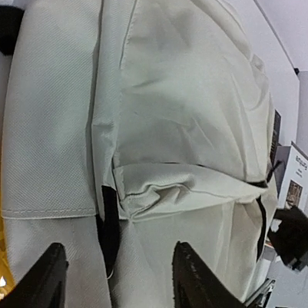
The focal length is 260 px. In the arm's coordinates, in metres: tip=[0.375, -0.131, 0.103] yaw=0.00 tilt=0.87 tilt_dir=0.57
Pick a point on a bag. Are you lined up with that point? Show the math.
Bag: at (176, 94)
Going straight down, the gripper lands at: (52, 214)
Offset right in the image ≈ 0.111 m
Offset up in the image ≈ 0.070 m
Image right, in the arm's axes = (cos(yaw), sin(yaw)) = (cos(0.00), sin(0.00)) = (1.000, 0.000)
Image up, in the arm's axes = (-sin(yaw), cos(yaw)) = (0.000, 1.000)
Move = offset right * image right + offset up * image up = 0.111 * (1.000, 0.000) + 0.070 * (0.000, 1.000) = (0.111, 0.070) m
Target = tip + move = (0.375, -0.131) + (0.111, 0.070) = (0.486, -0.061) m
Distance to move = sqrt(0.111^2 + 0.070^2) = 0.131 m
Lined up (within 0.02 m)? 0.131 >= 0.02, so no
